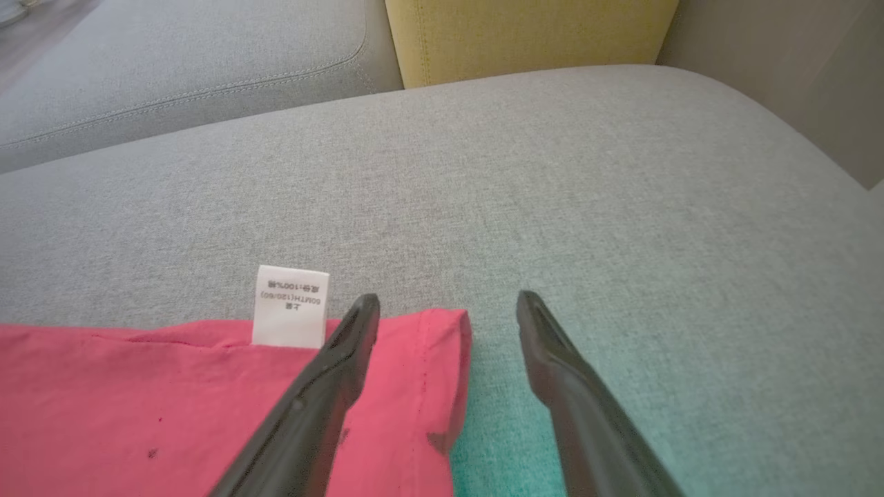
Question: Ignore everything else; how wide is the label located at (x=289, y=306)?
Answer: My estimate is 2.6 cm.

Question: The label located at (x=289, y=306) — depth?
Answer: Approximately 12.6 cm.

